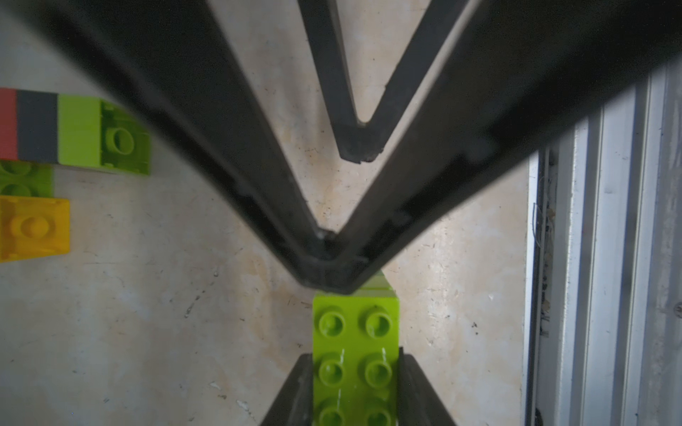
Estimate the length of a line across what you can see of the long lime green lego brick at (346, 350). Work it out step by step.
Real size ≈ 2.9 cm
Opposite edges: (313, 350), (398, 350)
Apparent size = 398 - 313 = 85 px
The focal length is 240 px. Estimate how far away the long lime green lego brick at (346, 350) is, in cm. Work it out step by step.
Depth = focal length · real size / apparent size = 240 · 2.9 / 85 = 8.2 cm
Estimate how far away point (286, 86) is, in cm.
14.2
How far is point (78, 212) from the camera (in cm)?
14.1
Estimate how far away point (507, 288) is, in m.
0.157
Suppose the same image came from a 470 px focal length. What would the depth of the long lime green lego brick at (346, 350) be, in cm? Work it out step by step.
Depth = focal length · real size / apparent size = 470 · 2.9 / 85 = 16.0 cm
